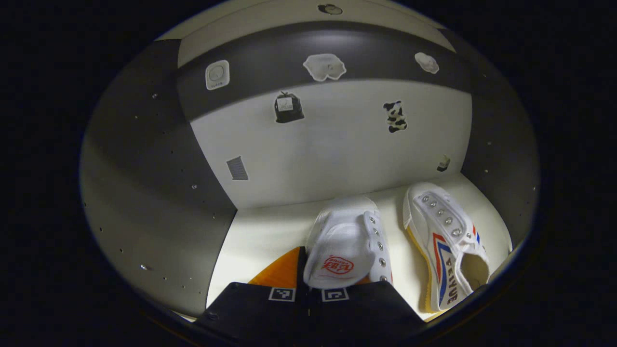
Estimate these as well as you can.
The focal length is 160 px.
Query: How far back from the lens is pixel (430,143)?
A. 60.5 cm B. 26.0 cm C. 17.1 cm D. 39.7 cm
Result: C
Query: Let me know the depth of pixel (392,116).
A. 7.3 cm B. 15.6 cm
Result: B
Query: How far is it from pixel (430,143) over to pixel (421,209)?
A. 17.0 cm B. 25.2 cm C. 11.5 cm
Result: C
Query: depth of pixel (421,209)
A. 7.1 cm B. 14.2 cm
Result: B
Query: What's the z-distance of pixel (239,190) from the camera?
A. 22.9 cm B. 43.6 cm C. 12.1 cm D. 6.3 cm
Result: A
